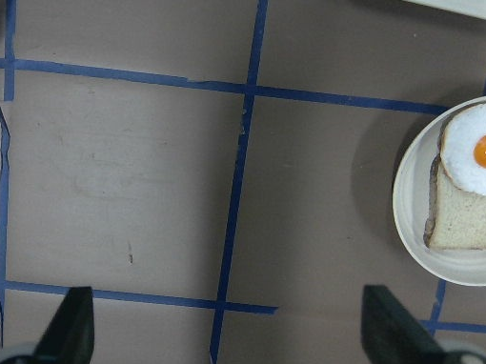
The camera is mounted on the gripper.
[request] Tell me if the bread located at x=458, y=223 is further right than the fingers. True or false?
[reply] True
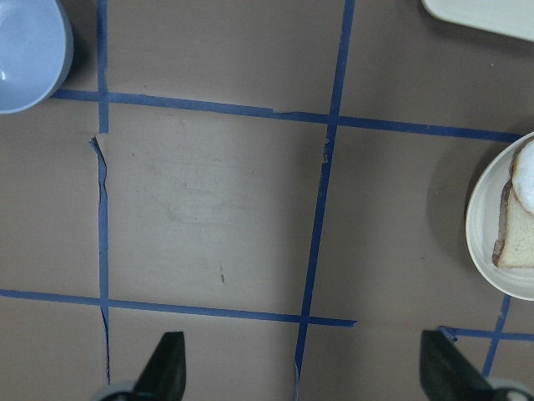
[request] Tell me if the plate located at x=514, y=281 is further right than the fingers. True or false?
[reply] True
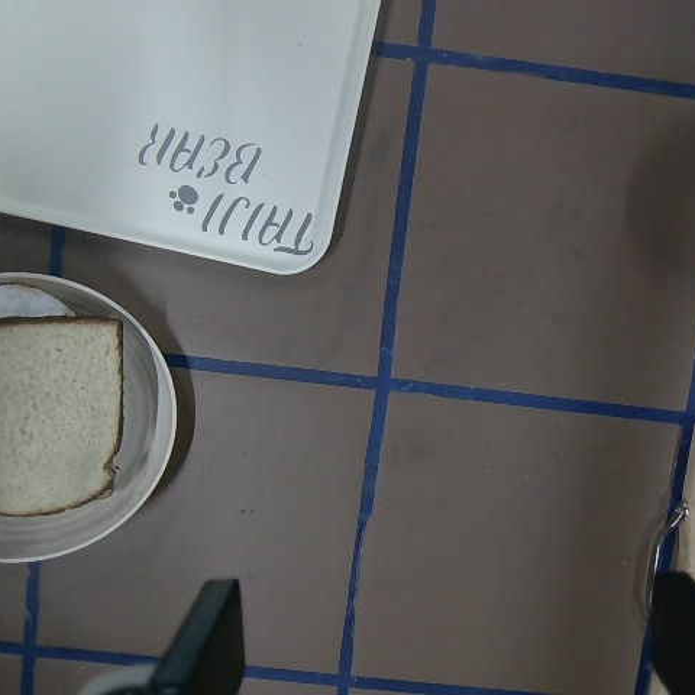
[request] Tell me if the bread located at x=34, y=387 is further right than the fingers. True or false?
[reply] False
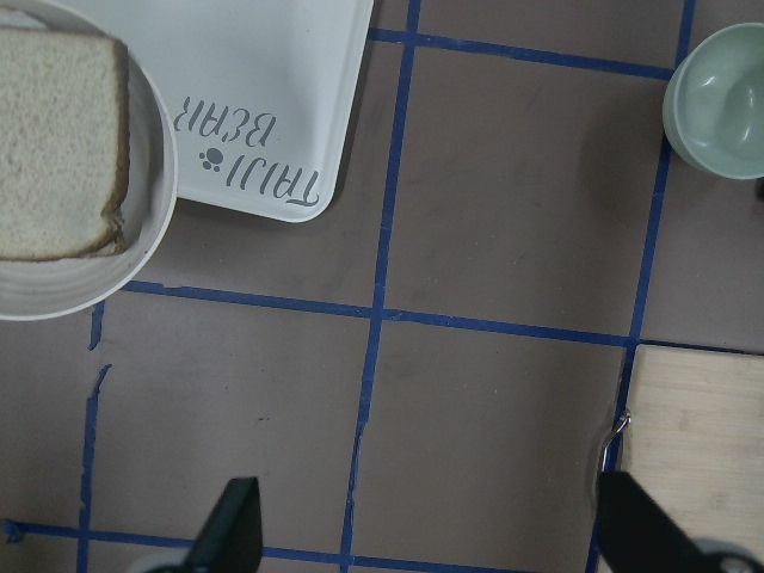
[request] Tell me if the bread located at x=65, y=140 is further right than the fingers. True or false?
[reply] False
